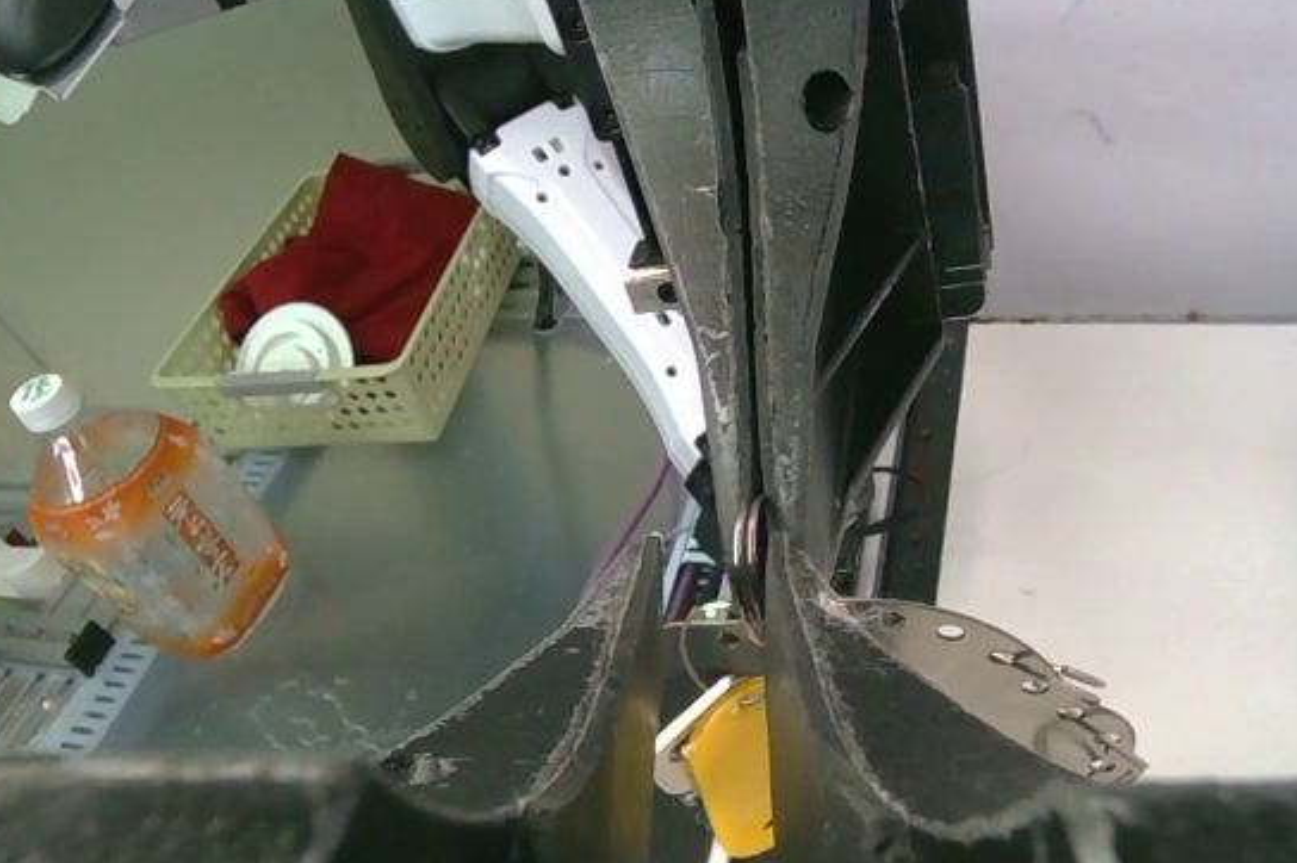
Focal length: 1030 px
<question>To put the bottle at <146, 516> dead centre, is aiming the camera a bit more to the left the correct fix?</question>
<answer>yes</answer>
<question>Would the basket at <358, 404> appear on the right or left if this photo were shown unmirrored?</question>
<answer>left</answer>
